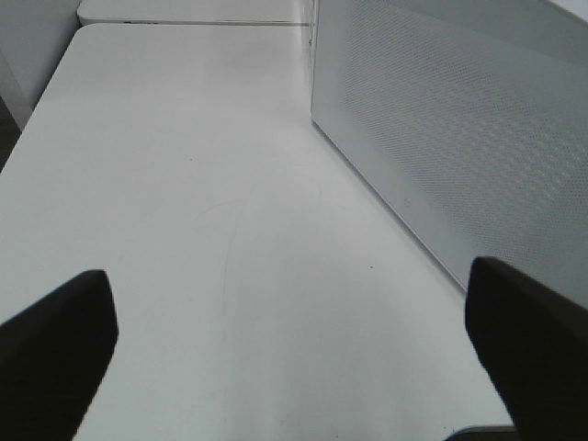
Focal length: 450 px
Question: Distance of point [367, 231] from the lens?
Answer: approximately 45.3 cm

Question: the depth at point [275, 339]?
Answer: approximately 38.0 cm

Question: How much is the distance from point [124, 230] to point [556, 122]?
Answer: approximately 37.4 cm

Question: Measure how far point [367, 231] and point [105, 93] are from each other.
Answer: approximately 38.3 cm

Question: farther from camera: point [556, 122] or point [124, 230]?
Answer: point [124, 230]

